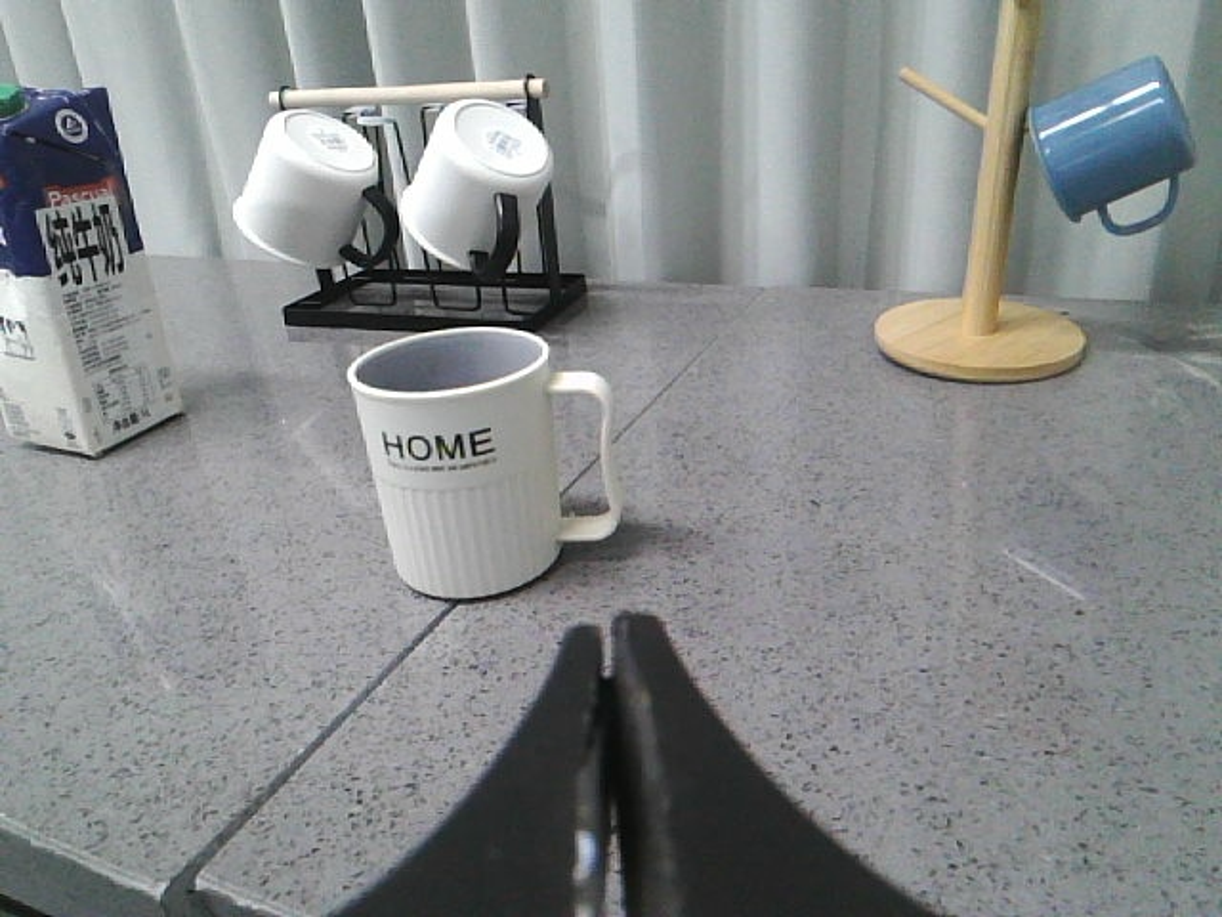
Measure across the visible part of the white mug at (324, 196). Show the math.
True size ~ 10.9 cm
Endpoints: (298, 263), (352, 129)
Apparent size = sqrt((352 - 298)**2 + (263 - 129)**2) = 144 px
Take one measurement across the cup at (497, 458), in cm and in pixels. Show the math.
True size ~ 11.5 cm
Endpoints: (465, 329), (528, 581)
Apparent size = sqrt((528 - 465)**2 + (581 - 329)**2) = 260 px
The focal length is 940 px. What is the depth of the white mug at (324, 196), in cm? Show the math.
Distance = focal length * true size / apparent size = 940 * 10.9 / 144 = 71.2 cm
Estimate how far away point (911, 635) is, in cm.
35.9
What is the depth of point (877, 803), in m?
0.288
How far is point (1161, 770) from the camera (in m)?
0.292
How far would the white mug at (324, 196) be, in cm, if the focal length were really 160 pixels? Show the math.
Distance = focal length * true size / apparent size = 160 * 10.9 / 144 = 12.1 cm
